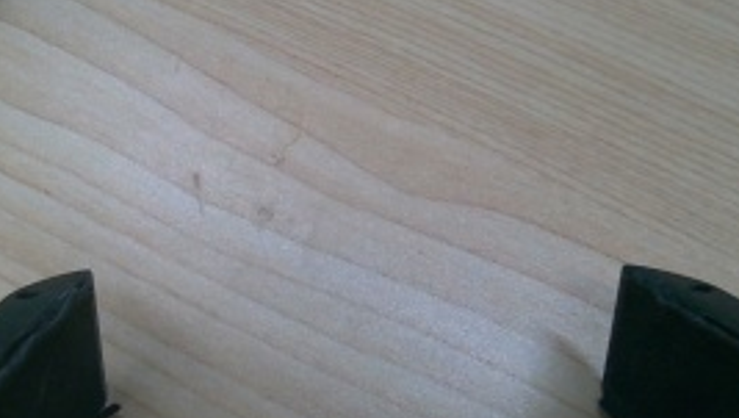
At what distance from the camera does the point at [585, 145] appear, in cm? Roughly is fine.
13cm or so.
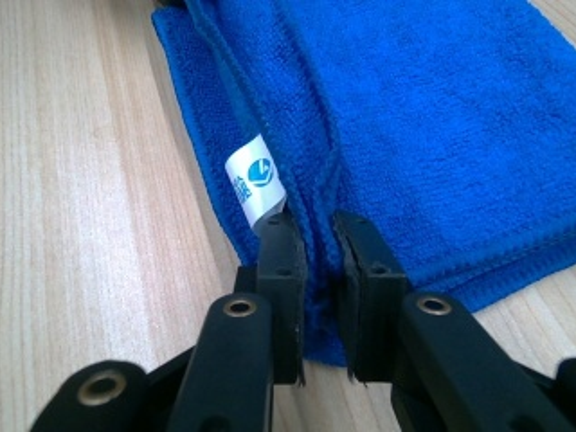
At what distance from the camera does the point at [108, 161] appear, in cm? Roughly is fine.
14cm or so.
